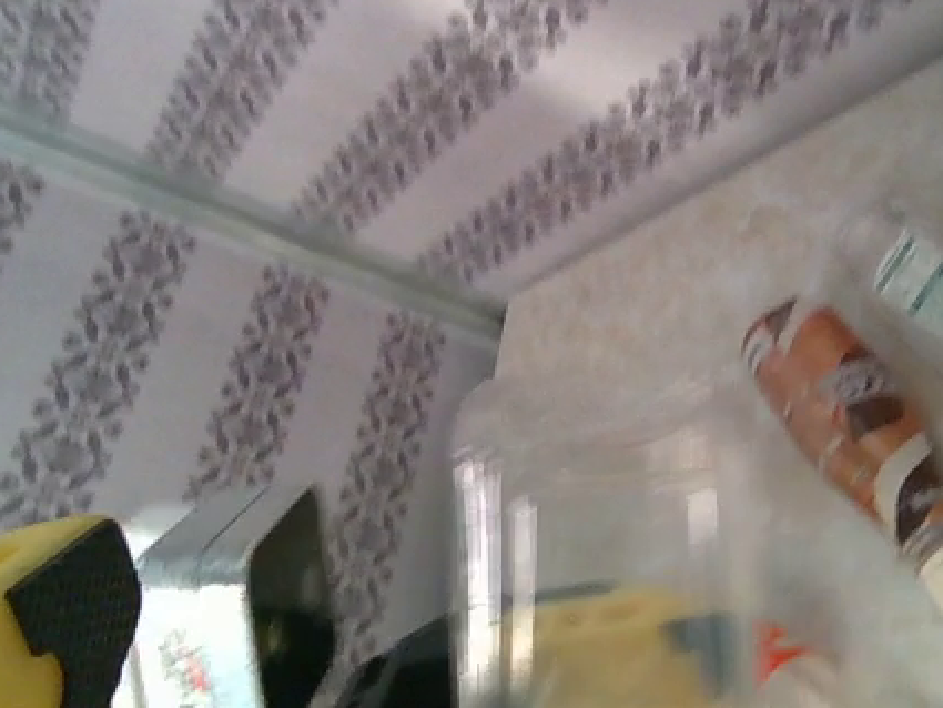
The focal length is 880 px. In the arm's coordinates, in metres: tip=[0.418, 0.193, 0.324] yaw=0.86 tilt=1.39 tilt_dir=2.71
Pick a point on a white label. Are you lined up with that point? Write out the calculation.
White label: at (935, 287)
Where the gripper would land if lowered straight down: right of the picture
Offset right in the picture ≈ -0.069 m
Offset up in the picture ≈ 0.211 m
Picture right, in the arm's axes = (cos(yaw), sin(yaw)) = (cos(0.86), sin(0.86)) = (0.652, 0.758)
Picture up, in the arm's axes = (-sin(yaw), cos(yaw)) = (-0.758, 0.652)
Move = offset right × picture right + offset up × picture up = -0.069 × (0.652, 0.758) + 0.211 × (-0.758, 0.652) = (-0.205, 0.085) m
Goal = tip + move = (0.418, 0.193) + (-0.205, 0.085) = (0.213, 0.278) m
Distance to move = √((-0.205)² + 0.085²) = 0.222 m
Lined up (within 0.02 m)? 0.222 ≥ 0.02, so no
